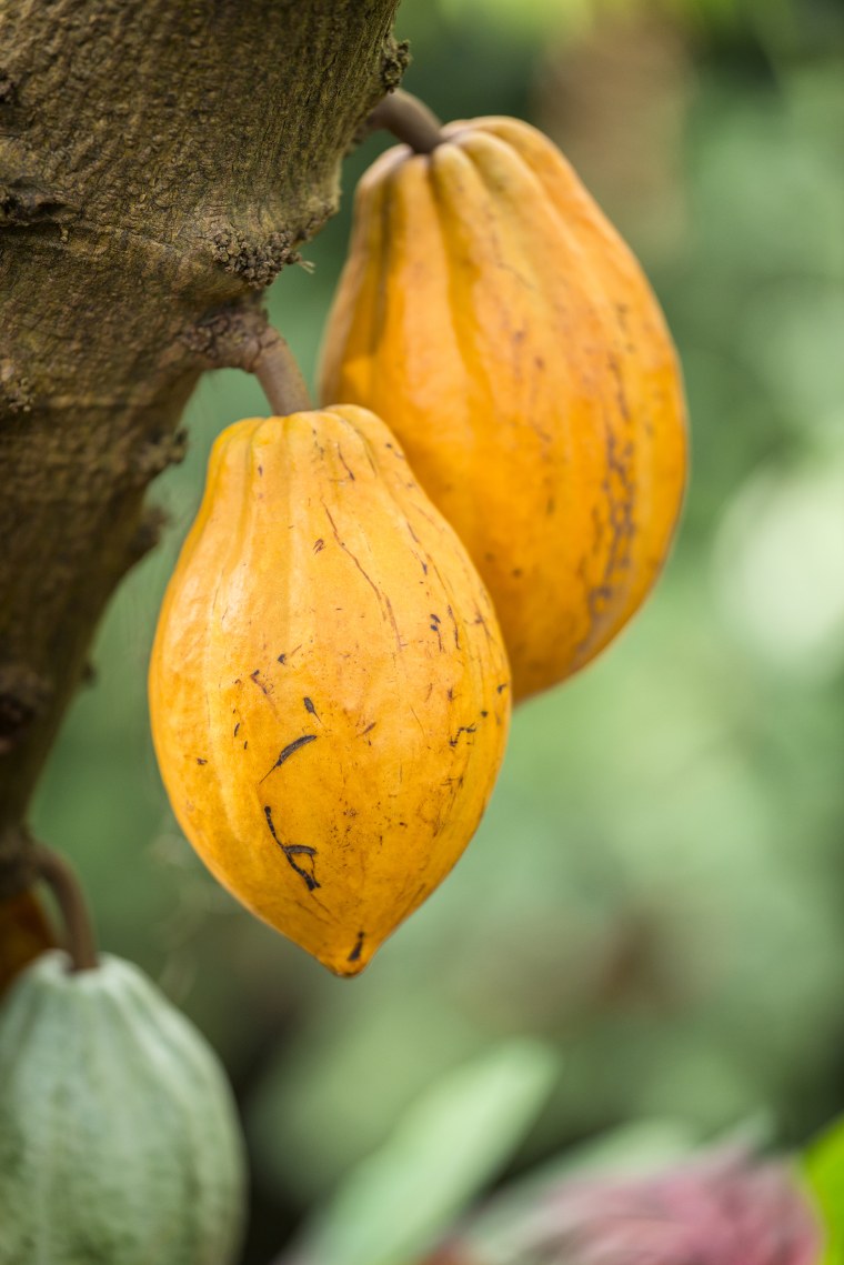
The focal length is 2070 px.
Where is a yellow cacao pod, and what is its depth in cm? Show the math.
Pixel: (519, 381)
Opposite edges: (448, 128), (605, 644)
Size in the image = √((605 − 448)² + (644 − 128)²) = 539 px
Actual size ≈ 13.7 cm
Distance = focal length × actual size ÷ size in the image = 2070 × 13.7 ÷ 539 = 52.6 cm
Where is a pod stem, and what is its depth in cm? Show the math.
Pixel: (69, 906)
Opposite edges: (42, 844), (92, 970)
Size in the image = √((92 − 42)² + (970 − 844)²) = 136 px
Actual size ≈ 4.0 cm
Distance = focal length × actual size ÷ size in the image = 2070 × 4.0 ÷ 136 = 60.9 cm
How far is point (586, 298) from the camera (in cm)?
52.4
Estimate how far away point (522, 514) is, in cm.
51.5
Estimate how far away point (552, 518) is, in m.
0.519
